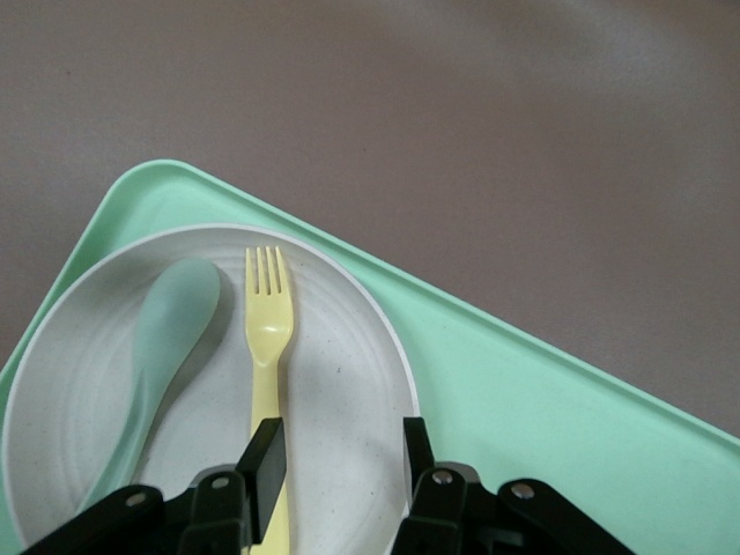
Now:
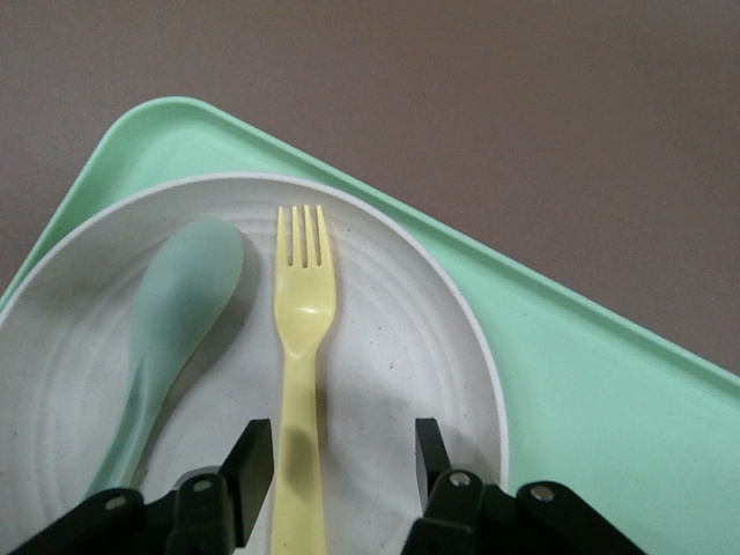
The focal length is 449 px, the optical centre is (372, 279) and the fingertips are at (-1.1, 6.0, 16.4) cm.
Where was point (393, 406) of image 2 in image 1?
[340, 402]
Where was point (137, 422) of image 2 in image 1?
[139, 420]
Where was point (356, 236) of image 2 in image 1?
[308, 269]
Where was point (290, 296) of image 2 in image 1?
[257, 317]
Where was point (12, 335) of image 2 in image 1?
[40, 355]
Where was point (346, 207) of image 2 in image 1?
[297, 248]
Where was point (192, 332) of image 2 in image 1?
[181, 348]
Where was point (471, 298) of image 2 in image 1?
[402, 315]
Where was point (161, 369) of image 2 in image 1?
[157, 377]
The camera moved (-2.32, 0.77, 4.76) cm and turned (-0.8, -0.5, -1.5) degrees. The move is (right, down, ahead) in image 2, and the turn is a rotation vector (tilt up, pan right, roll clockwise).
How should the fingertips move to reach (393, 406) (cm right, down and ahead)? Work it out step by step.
In image 1: (340, 402)
Lens distortion: small
Without the rotation = (340, 402) rotated by (0.8, 0.5, 1.5) degrees = (341, 394)
Shift in x = 341 - 393 = -52 px
Pixels from centre = 341 - 372 = -31 px
Depth = (focal length * move right - pixels from centre * move ahead) / shift = (449 * (-2.32) - (-31) * 4.76) / (-52) = (-1041.68 - (-147.56)) / (-52) = -894.12 / (-52) = 17.2 cm
Right of the camera = (x - centre x) * depth / focal length = (393 - 372) * 17.2 / 449 = 0.8 cm
Down from the camera = (y - centre y) * depth / focal length = (406 - 279) * 17.2 / 449 = 4.9 cm
From the fingertips = (right, down, depth) - fingertips = (0.8, 4.9, 17.2) - (-1.1, 6.0, 16.4) = (1.9, -1.1, 0.8) cm
Between the fingers? maybe
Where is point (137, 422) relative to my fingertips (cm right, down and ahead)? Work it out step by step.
In image 1: (139, 420)
Lens distortion: small
Without the rotation = (139, 420) rotated by (0.8, 0.5, 1.5) degrees = (141, 406)
Shift in y = 406 - 422 = -16 px
Pixels from centre = 406 - 279 = 127 px
Depth = (focal length * move down - pixels from centre * move ahead) / shift = (449 * 0.77 - 127 * 4.76) / (-16) = (345.73 - 604.52) / (-16) = -258.79 / (-16) = 16.2 cm
Right of the camera = (x - centre x) * depth / focal length = (137 - 372) * 16.2 / 449 = -8.5 cm
Down from the camera = (y - centre y) * depth / focal length = (422 - 279) * 16.2 / 449 = 5.2 cm
From the fingertips = (right, down, depth) - fingertips = (-8.5, 5.2, 16.2) - (-1.1, 6.0, 16.4) = (-7.4, -0.8, -0.2) cm
Between the fingers? no
